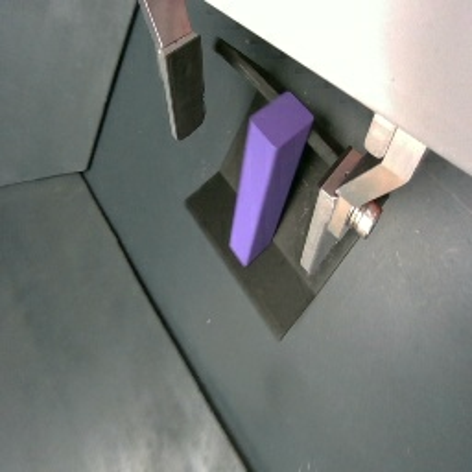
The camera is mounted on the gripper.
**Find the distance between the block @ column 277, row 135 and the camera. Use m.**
0.149 m

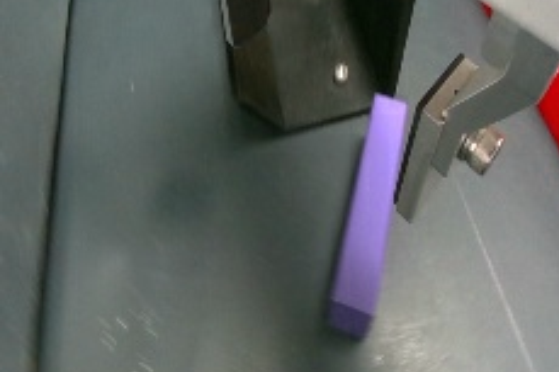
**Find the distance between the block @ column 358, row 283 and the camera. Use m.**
0.181 m

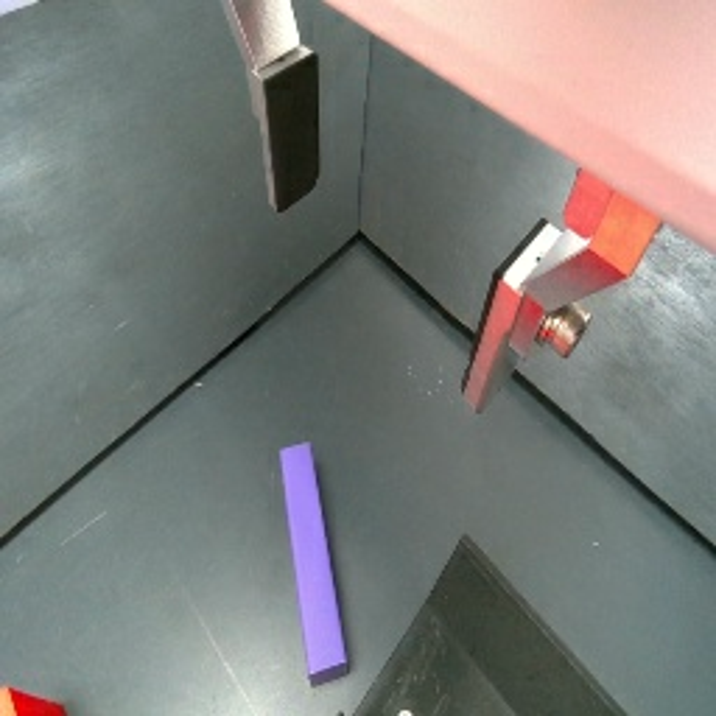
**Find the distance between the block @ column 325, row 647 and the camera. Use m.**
0.226 m

